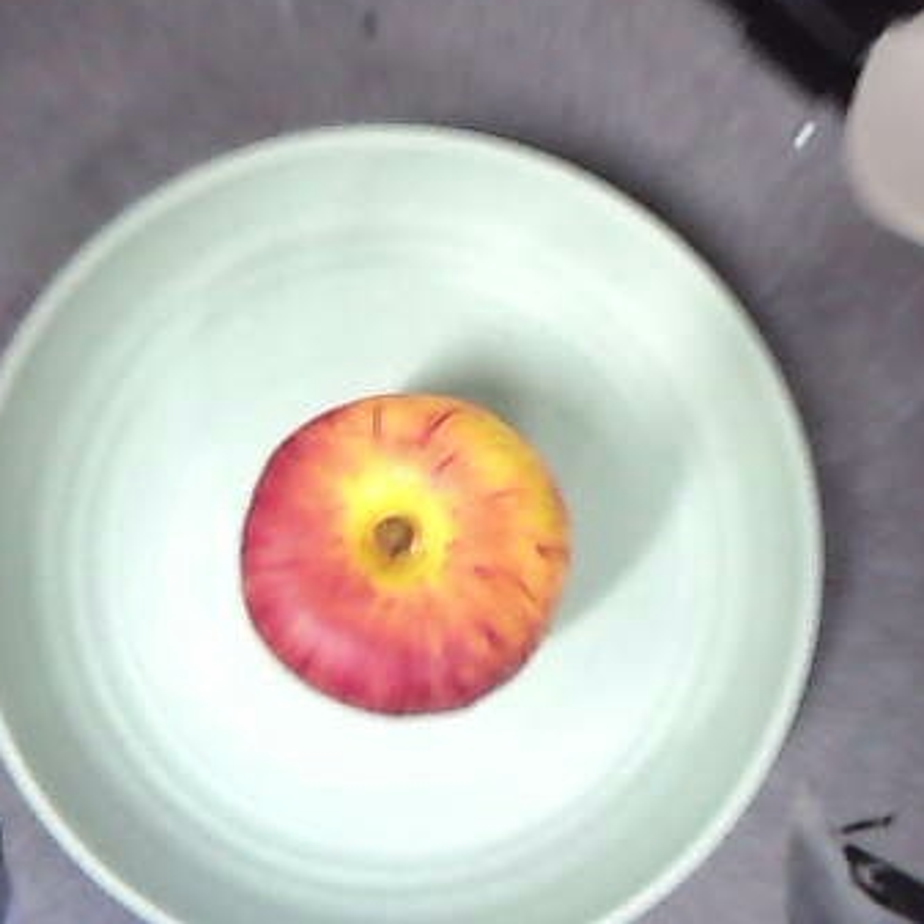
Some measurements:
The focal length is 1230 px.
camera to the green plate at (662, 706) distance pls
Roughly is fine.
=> Roughly 305 mm from the viewpoint.
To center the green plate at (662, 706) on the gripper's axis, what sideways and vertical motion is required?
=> Move the gripper 63 mm to the right and 59 mm down.
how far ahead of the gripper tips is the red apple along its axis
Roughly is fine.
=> 114 mm in the pointing direction.
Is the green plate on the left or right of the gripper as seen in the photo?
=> Looks like right.
